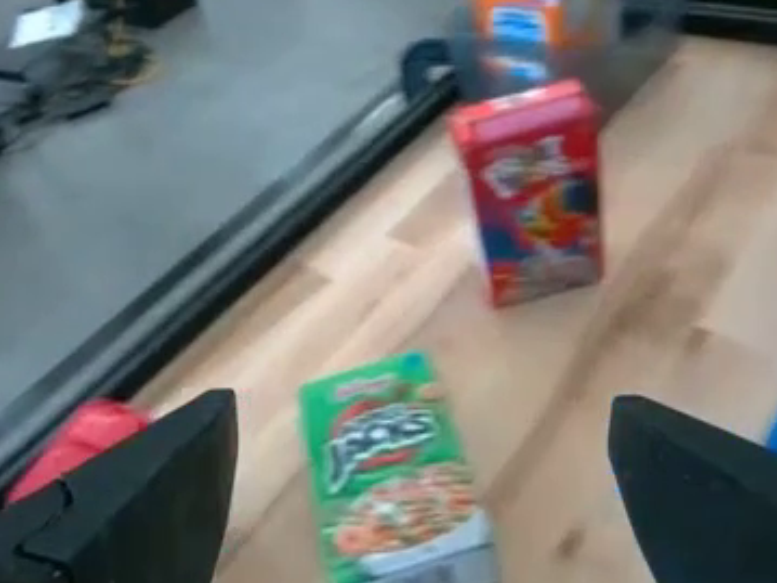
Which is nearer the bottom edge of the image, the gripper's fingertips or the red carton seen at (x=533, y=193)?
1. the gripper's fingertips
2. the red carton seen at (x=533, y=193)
1
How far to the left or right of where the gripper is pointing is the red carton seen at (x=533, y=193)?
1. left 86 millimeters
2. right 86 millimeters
2
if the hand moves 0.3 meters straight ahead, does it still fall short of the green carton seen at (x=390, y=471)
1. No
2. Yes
1
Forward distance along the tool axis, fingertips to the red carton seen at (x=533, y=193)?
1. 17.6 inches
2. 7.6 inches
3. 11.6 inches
3
